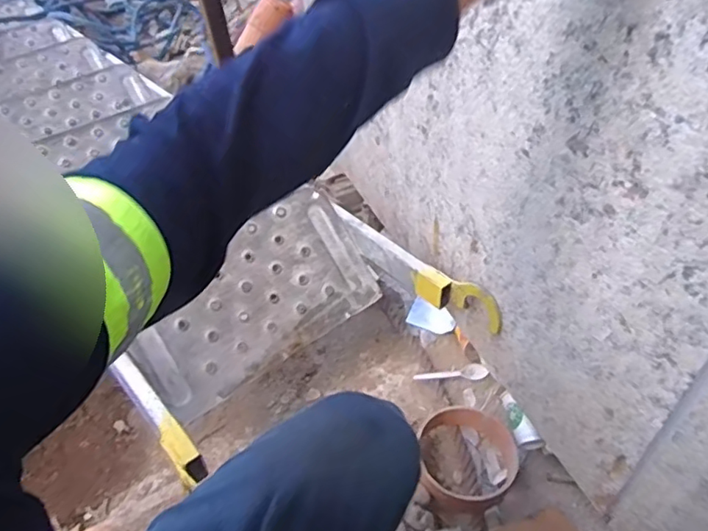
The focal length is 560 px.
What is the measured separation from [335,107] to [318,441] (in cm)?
29.0

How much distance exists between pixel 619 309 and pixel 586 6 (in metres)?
0.296

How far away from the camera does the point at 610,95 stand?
1.583 ft

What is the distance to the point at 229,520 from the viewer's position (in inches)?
18.89

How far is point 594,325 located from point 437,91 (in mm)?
374

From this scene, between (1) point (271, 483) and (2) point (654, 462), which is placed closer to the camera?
(1) point (271, 483)

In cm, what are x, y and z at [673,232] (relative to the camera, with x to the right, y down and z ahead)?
(27.2, -2.8, 47.3)

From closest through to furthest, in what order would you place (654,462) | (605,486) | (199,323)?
(654,462) < (605,486) < (199,323)

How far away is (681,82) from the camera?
41.4cm

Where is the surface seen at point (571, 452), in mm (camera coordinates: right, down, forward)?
(308, 265, 789)

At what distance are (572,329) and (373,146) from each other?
579 mm

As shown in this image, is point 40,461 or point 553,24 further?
point 40,461

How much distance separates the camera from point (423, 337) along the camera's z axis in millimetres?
1137

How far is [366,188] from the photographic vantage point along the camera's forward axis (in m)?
1.235

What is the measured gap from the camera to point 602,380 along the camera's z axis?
653 mm

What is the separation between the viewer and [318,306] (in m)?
0.985

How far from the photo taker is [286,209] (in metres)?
0.994

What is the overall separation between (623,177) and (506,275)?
29.3 cm

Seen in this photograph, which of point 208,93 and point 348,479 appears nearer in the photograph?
point 208,93

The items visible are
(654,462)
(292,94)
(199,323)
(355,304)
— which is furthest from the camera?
(355,304)

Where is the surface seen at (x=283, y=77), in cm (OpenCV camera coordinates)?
(-4.1, -10.9, 32.7)

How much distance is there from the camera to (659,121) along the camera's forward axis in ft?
1.458

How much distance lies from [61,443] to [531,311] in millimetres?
843
